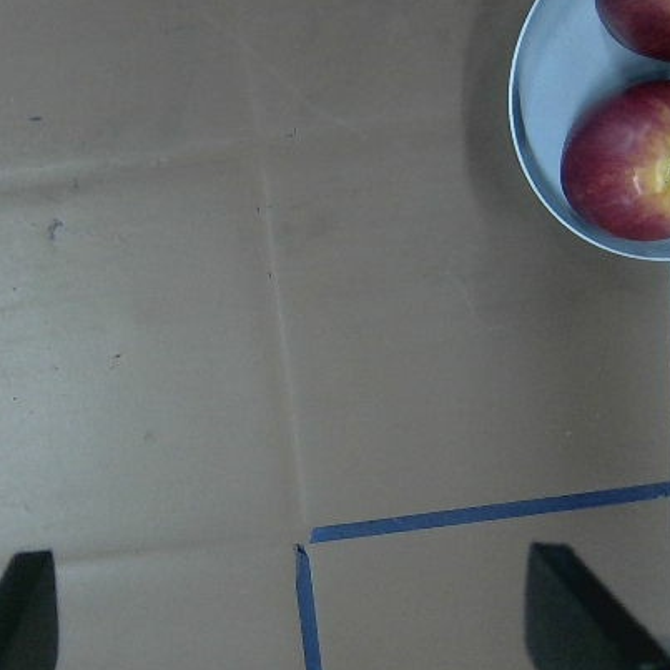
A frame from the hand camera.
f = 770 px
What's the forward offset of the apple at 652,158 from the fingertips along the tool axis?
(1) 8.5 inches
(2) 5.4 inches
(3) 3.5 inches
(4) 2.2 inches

1

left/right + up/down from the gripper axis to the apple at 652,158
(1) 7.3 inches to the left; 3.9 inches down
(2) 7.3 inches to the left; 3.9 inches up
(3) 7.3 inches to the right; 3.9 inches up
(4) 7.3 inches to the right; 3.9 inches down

3

